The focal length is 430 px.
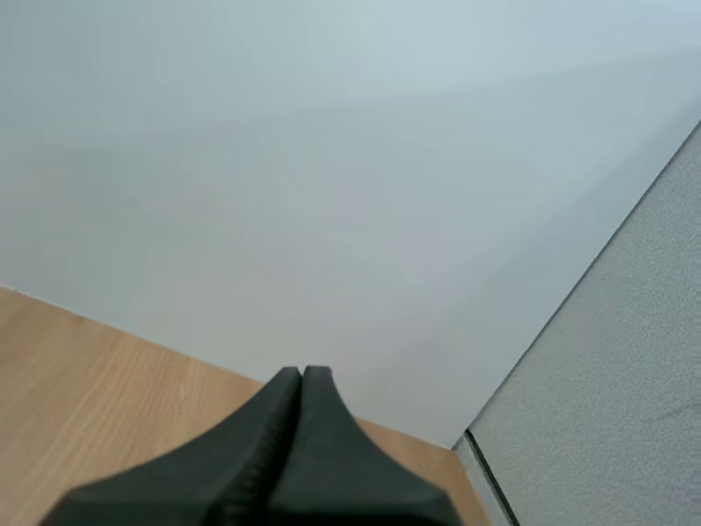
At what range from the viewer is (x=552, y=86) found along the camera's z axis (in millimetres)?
459

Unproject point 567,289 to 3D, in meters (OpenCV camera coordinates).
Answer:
(0.285, 0.030, 0.560)

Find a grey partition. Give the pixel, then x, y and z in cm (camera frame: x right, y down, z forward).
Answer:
(613,372), at (29.0, 11.6, 46.8)

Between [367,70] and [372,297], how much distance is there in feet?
0.842

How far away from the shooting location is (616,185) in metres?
0.516

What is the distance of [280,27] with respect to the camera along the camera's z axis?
403 mm

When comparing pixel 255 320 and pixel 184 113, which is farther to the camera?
pixel 255 320

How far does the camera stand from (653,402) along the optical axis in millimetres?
419

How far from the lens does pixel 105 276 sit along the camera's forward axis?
473mm

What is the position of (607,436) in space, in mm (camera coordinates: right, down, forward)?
(272, 181, 450)

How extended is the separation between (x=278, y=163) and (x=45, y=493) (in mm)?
344

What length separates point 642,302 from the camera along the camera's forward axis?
46.6 centimetres

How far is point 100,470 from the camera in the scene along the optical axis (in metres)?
0.343

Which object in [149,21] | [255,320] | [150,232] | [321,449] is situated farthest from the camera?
[255,320]

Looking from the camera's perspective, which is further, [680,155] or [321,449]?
[680,155]

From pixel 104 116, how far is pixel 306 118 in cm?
19.7

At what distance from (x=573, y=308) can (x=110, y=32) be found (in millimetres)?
597

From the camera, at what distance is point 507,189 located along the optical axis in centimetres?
49.7
